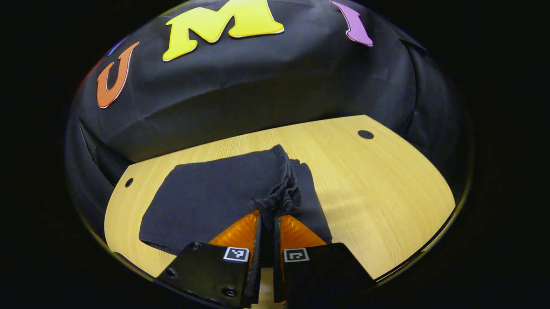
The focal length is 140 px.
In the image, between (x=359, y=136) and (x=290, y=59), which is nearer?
(x=290, y=59)

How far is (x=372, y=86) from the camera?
0.299m

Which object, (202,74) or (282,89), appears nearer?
(202,74)

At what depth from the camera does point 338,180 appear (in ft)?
0.723

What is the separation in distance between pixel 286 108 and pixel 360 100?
0.252m

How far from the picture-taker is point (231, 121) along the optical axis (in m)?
0.324

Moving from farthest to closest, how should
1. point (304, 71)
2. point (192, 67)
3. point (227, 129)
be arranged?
point (227, 129), point (304, 71), point (192, 67)

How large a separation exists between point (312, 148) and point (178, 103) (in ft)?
1.112

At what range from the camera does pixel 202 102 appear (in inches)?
10.42

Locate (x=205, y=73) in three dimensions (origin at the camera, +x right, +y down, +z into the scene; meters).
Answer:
(-0.147, -0.205, 0.216)

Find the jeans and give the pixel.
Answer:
[214,197]

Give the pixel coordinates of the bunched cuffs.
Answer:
[282, 195]

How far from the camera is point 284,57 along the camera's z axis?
0.742 ft

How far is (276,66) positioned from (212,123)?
218mm

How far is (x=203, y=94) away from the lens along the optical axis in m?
0.250

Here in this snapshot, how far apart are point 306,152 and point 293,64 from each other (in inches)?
9.17

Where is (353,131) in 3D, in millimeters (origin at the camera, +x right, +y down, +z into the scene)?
(221, -82, 328)

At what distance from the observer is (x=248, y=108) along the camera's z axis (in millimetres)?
309

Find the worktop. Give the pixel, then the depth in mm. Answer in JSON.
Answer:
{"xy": [378, 184], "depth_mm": 195}

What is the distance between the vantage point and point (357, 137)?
0.999 ft
